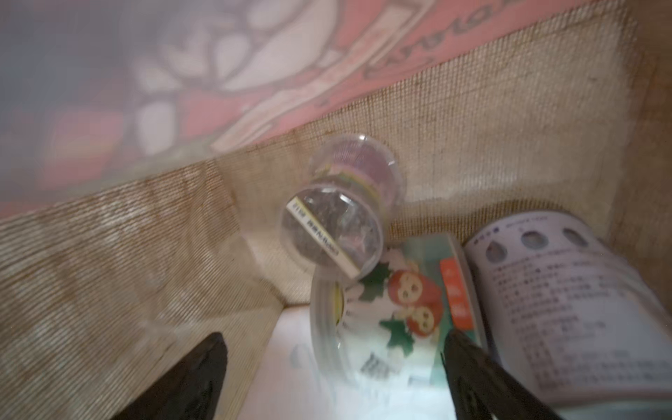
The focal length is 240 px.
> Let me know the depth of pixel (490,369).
It's roughly 7.1 cm from the lens.
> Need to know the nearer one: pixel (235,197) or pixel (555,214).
Going with pixel (555,214).
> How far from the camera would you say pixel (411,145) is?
15.0 cm from the camera.
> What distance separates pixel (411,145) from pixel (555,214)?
Best guess: 8.1 cm.
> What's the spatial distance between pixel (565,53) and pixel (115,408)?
Estimated: 29.0 cm.
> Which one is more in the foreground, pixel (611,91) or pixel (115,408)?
That's pixel (611,91).
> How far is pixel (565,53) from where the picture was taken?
Maybe 11.0 cm.
